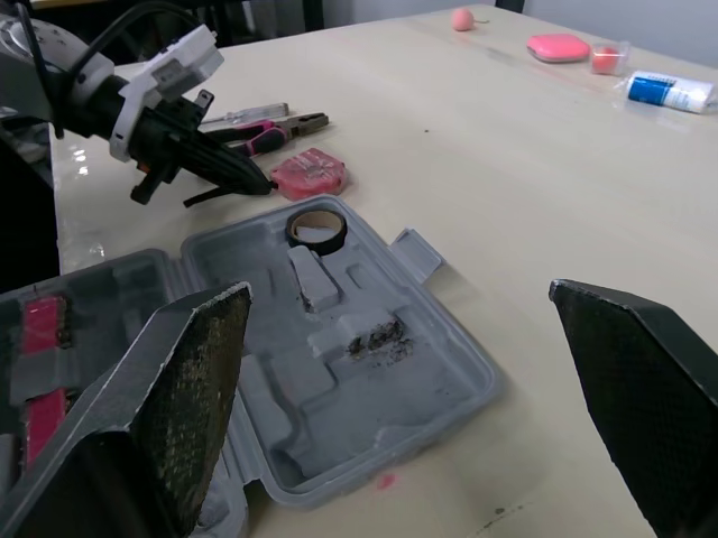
The camera sees the point at column 452, row 341 at a depth of 9.0 in.
The camera sees the point at column 57, row 65 at a depth of 11.3 in.
Checking the point at column 482, row 371 against the point at column 422, row 228, the farther from the camera turns out to be the point at column 422, row 228.
In the depth comparison of the point at column 386, row 184 and the point at column 657, row 98, the closer one is the point at column 386, row 184.
